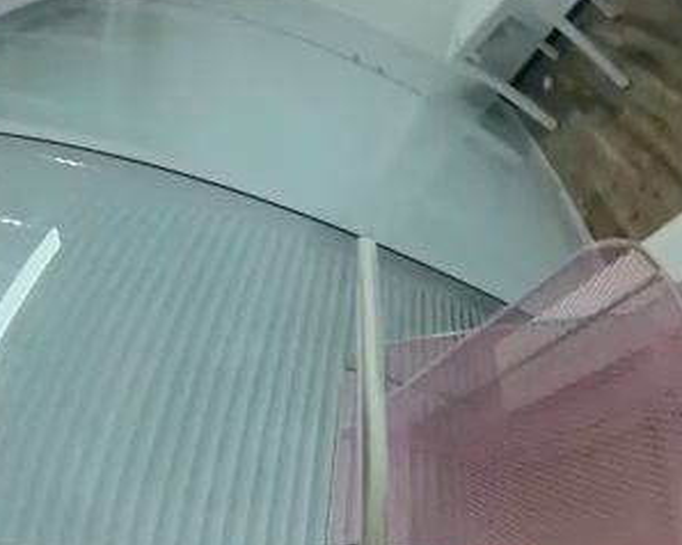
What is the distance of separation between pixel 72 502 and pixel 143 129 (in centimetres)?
60.5

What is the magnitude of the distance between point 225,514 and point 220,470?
0.044 m

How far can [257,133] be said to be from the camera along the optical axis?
2.387 feet

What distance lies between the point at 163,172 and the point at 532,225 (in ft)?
3.458

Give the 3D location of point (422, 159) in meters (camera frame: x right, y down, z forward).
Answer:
(0.223, -0.328, 0.997)

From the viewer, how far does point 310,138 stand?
0.800 metres

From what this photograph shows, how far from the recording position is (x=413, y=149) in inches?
39.75

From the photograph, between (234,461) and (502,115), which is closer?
(234,461)

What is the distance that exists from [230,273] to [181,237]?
8.9 centimetres

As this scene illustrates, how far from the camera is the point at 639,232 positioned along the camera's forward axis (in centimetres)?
111.8

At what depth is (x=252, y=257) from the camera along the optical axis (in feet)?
1.634

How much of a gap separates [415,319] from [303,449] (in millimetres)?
294

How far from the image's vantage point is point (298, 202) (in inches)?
24.35

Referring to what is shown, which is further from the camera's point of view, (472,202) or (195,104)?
(472,202)

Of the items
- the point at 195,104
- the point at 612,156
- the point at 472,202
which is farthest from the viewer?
the point at 612,156

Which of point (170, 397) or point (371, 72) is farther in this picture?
point (371, 72)

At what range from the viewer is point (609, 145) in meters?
1.444

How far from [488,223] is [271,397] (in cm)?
78.4

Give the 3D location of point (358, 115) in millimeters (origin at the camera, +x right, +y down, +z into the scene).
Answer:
(44, -453, 1014)

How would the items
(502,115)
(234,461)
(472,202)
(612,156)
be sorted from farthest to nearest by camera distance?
1. (502,115)
2. (612,156)
3. (472,202)
4. (234,461)

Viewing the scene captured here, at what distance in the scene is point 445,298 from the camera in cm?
62.4

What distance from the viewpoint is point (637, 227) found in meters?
1.137

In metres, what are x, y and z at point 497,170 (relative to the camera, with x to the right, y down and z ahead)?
(0.581, -0.413, 1.284)
